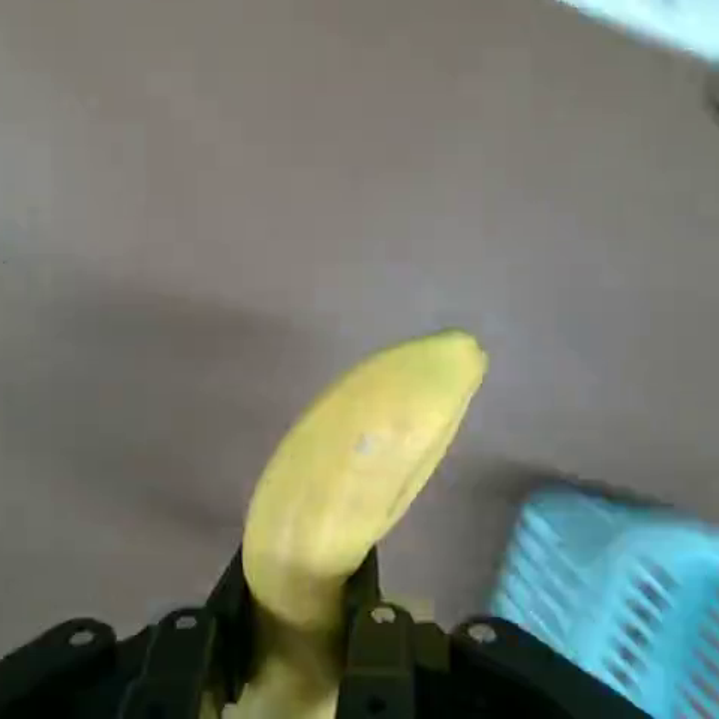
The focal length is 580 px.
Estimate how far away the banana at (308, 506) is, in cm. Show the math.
True size ≈ 3.2 cm
Endpoints: (257, 483), (380, 538)
Size in pixels = √((380 - 257)² + (538 - 483)²) = 135 px
Distance = focal length · true size / size in pixels = 580 · 3.2 / 135 = 13.7 cm
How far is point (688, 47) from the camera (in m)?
0.420
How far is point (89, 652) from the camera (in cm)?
10.1
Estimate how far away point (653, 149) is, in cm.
42.8
